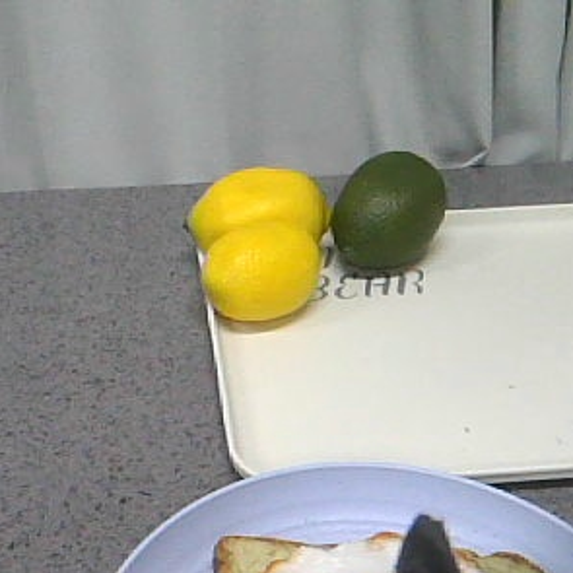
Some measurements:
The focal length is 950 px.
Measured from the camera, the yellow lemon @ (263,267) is 541mm away.
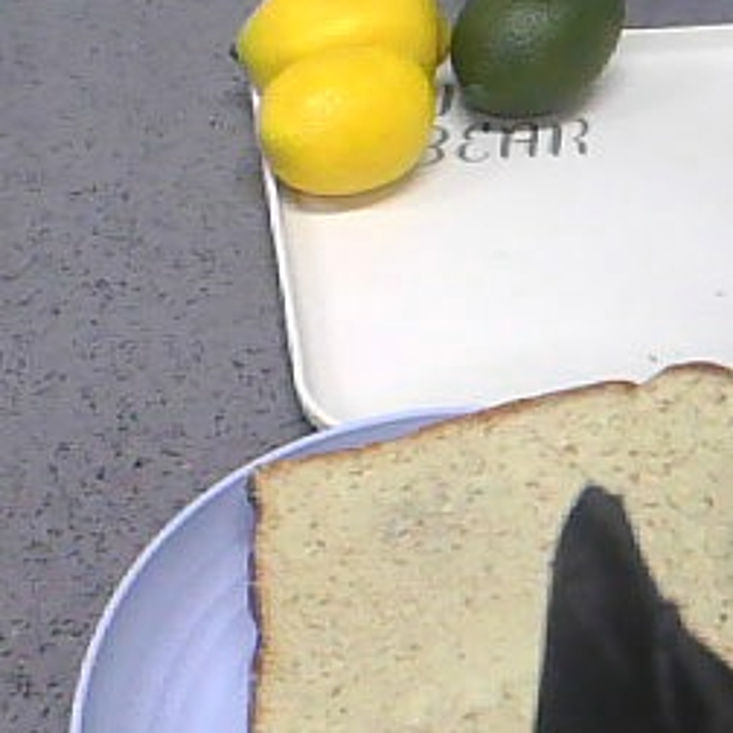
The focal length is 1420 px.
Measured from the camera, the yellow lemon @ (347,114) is 539mm away.
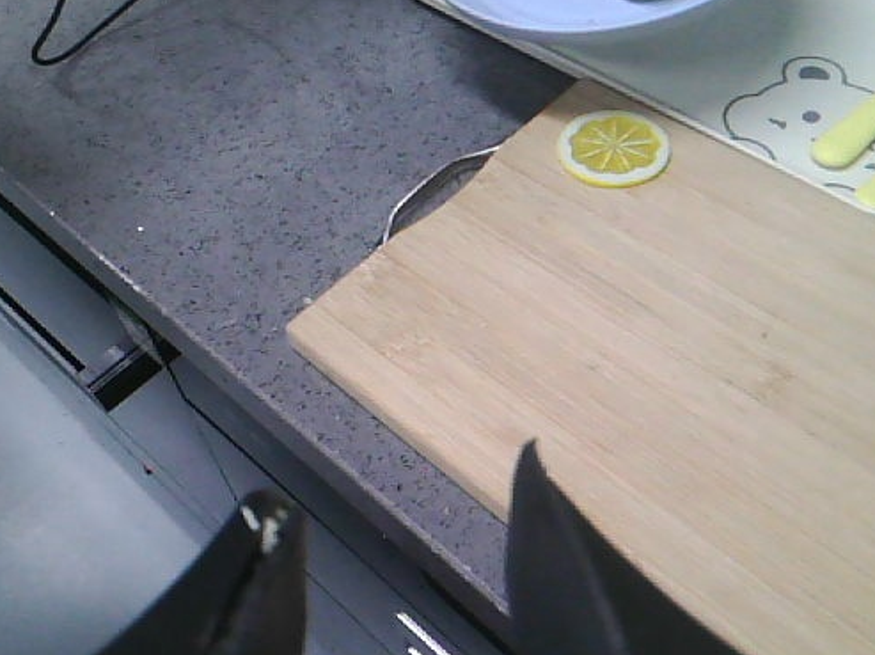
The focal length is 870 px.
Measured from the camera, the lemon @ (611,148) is 467mm away.
